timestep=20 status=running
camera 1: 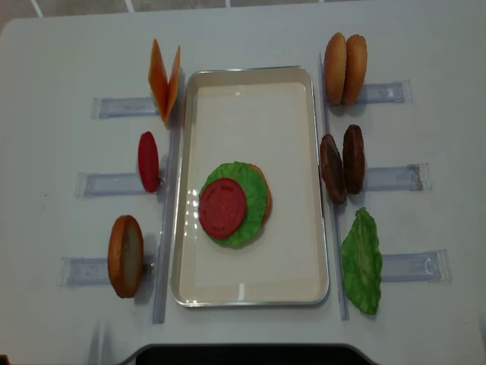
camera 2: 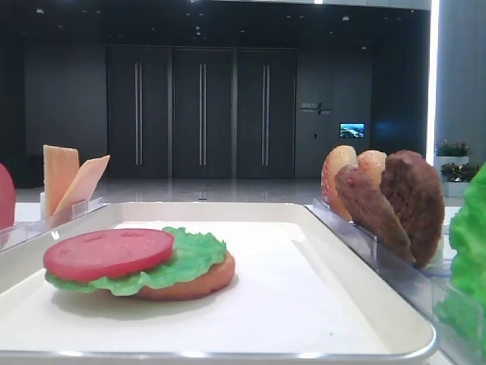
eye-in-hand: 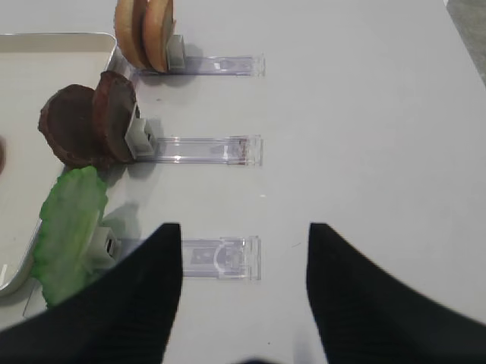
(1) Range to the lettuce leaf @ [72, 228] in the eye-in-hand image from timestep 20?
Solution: 11.0 in
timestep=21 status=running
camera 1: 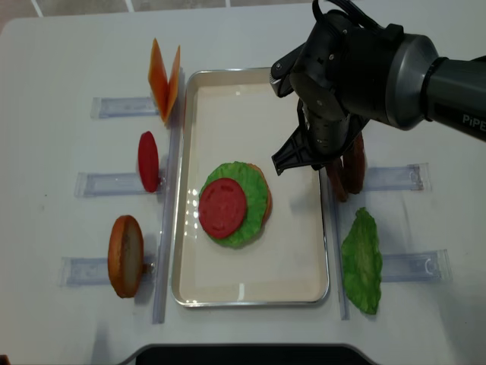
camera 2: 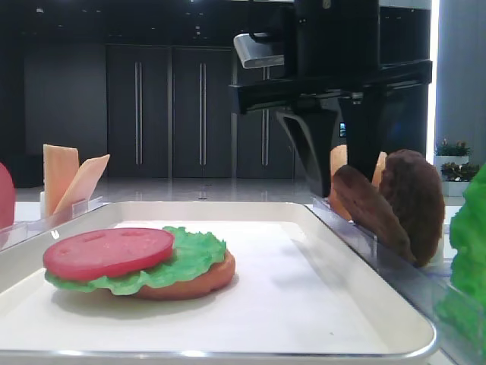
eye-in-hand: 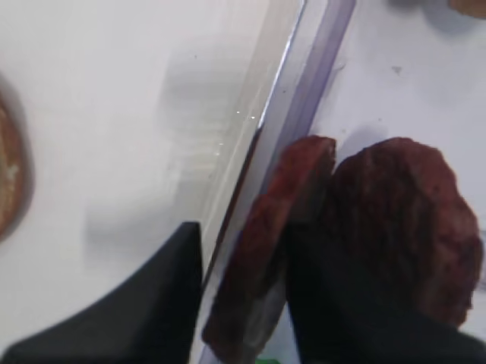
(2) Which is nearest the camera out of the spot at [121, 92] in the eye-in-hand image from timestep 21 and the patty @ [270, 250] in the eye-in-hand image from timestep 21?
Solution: The patty @ [270, 250] in the eye-in-hand image from timestep 21
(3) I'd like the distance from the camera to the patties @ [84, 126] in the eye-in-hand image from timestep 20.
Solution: 14.6 in
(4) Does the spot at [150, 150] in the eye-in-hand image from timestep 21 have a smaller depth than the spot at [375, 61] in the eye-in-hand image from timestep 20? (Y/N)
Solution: Y
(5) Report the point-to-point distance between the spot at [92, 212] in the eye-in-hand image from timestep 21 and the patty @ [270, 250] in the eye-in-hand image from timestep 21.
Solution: 4.0 in
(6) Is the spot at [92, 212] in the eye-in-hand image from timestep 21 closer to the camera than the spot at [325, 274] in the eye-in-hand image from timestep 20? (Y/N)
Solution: N
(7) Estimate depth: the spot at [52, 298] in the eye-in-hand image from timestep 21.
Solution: 7.0 in
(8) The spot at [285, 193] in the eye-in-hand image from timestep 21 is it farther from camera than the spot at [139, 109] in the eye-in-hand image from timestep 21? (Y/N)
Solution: N
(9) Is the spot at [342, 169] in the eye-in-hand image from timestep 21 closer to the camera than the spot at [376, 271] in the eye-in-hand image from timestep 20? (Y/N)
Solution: N
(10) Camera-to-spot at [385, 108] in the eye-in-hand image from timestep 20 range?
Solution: 17.5 in
